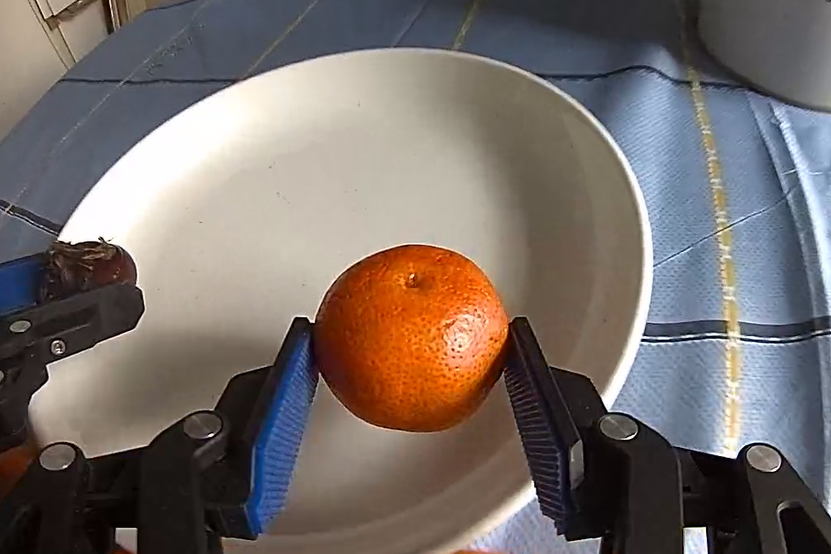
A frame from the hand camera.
Q1. In terms of the image's left and right, which way does the white plate at (311, 167) go to reach the blue checked cloth at (772, 326)?
A) left
B) right
A1. B

Q2. To put the blue checked cloth at (772, 326) where the big mandarin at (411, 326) is, should it go right or left in the photo?
A) right
B) left
A2. B

Q3. The white jug is the destination. Which way should the white plate at (311, 167) be pushed: left or right?
A) left
B) right
A3. B

Q4. I'm curious, is the big mandarin narrower than 3 cm?
A) Yes
B) No
A4. B

Q5. Relative to the photo, should the white plate at (311, 167) be pushed down or up so it arrives at the white jug?
A) down
B) up
A5. B

